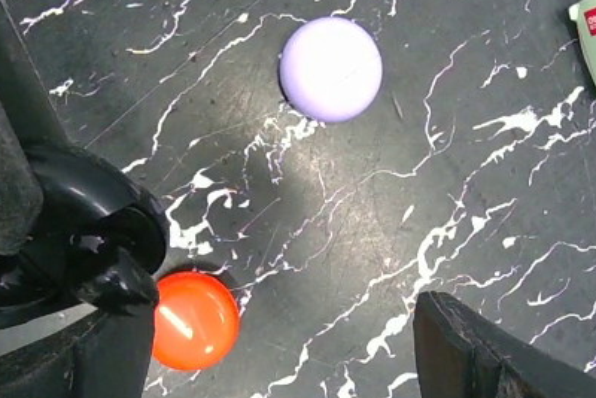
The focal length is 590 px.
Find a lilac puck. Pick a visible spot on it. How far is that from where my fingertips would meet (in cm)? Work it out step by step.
Where the fingertips would meet: pixel (283, 301), depth ~ 14.9 cm
Lilac puck: pixel (333, 69), depth ~ 27.6 cm
Ahead = object depth - fingertip depth = 27.6 - 14.9 = 12.7 cm
Right of the fingertips ~ 1.6 cm
Down from the fingertips ~ -9.5 cm
Straight-line distance = sqrt(ahead**2 + right**2 + down**2) = sqrt(12.7**2 + 1.6**2 + (-9.5)**2) = 15.9 cm
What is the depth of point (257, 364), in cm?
31.2
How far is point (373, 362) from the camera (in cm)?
32.1
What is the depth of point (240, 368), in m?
0.312
